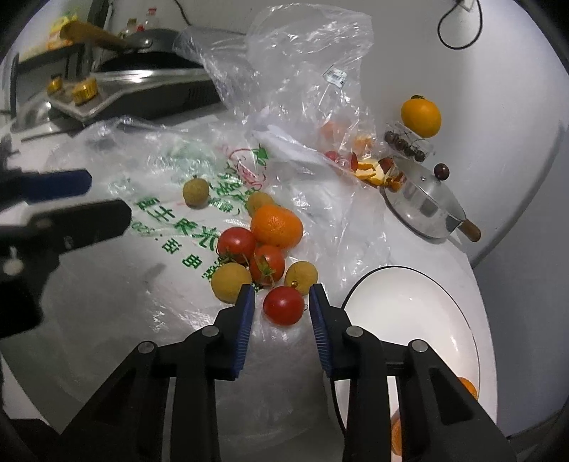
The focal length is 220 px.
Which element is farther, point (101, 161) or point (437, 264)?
point (437, 264)

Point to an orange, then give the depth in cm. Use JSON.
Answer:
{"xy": [421, 114], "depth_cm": 33.1}

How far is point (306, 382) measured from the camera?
111 mm

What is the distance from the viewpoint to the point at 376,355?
63 mm

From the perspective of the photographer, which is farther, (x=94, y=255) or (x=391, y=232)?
(x=391, y=232)

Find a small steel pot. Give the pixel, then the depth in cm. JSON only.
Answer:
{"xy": [423, 206], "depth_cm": 26.3}

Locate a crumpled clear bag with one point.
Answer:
(302, 71)

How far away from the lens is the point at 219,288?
0.13 metres

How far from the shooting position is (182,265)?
145mm

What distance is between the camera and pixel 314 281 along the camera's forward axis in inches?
5.79

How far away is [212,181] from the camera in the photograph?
21.8 cm

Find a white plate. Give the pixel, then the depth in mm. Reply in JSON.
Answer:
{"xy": [409, 320], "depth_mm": 161}

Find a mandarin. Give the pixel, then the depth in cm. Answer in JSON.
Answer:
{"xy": [277, 226], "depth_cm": 15.7}

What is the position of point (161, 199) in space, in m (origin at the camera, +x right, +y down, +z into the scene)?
(-0.110, -0.030, 0.180)

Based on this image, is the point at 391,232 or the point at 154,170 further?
the point at 391,232

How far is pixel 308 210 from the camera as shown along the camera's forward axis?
0.21 meters

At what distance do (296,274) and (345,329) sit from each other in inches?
2.70

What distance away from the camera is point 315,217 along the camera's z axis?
20.7 cm

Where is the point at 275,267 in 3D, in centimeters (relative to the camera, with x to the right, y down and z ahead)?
(-0.3, 2.3, 14.3)

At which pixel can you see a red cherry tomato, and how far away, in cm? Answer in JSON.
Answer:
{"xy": [285, 306], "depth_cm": 12.3}

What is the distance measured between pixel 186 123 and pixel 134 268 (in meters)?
0.28

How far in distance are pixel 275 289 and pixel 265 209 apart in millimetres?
62

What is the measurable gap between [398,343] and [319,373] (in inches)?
2.99
